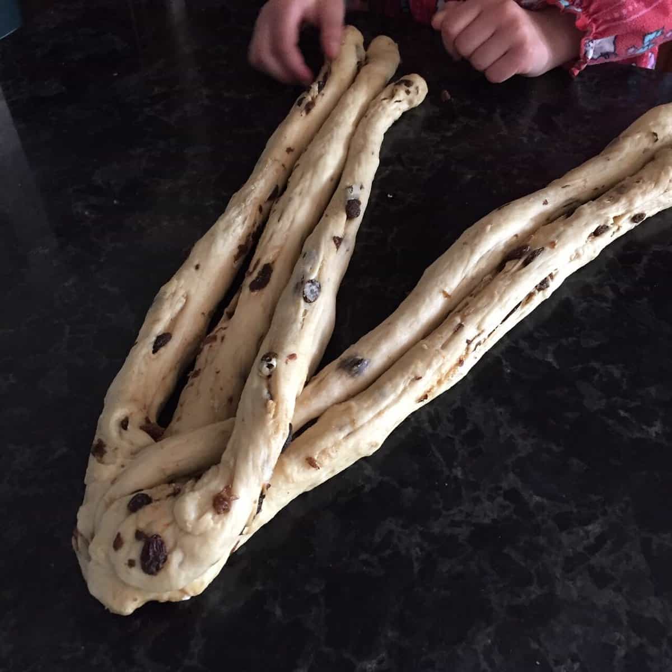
The dark raisin at (x=153, y=555) is at a depth of 17.1 inches.
For the raisin challah dough at (x=197, y=296) versus the surface at (x=266, y=87), closer to the camera is the raisin challah dough at (x=197, y=296).
The distance from the camera to the surface at (x=173, y=179) comes out to 23.7 inches.
When the surface at (x=663, y=363) and the surface at (x=195, y=41) are compared by camera distance, the farther is the surface at (x=195, y=41).
The 3D distance between the raisin challah dough at (x=197, y=296) and the dark raisin at (x=153, y=555) comes to 5.5 inches.
